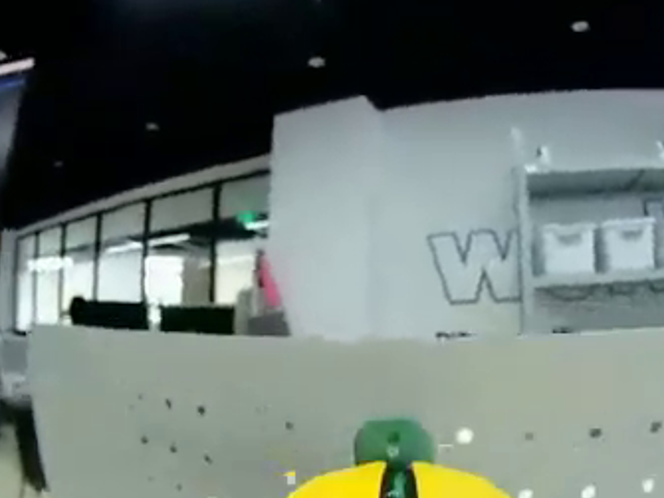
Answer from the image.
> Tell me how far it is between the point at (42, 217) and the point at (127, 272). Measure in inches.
100.6 in
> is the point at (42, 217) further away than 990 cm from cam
No
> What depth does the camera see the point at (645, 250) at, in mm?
The depth is 1621 mm.
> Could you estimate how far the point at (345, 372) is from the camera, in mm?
Estimated at 167 mm.
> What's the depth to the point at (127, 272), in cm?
456.9 cm.
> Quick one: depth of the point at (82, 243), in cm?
497.2 cm from the camera.
